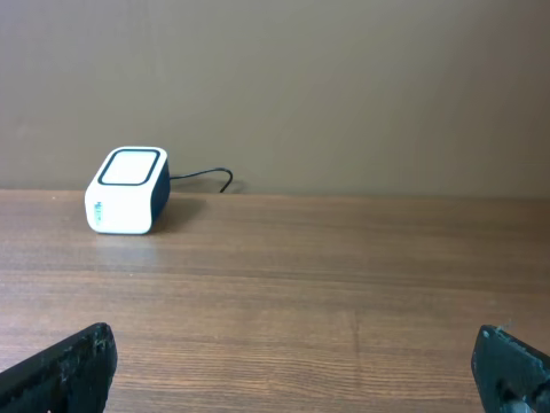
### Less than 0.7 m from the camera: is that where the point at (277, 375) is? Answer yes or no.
yes

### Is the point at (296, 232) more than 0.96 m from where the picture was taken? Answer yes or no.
no

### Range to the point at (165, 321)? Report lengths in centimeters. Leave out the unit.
36.3

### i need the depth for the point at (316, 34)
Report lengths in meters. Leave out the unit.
0.536

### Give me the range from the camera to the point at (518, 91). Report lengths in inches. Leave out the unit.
21.5

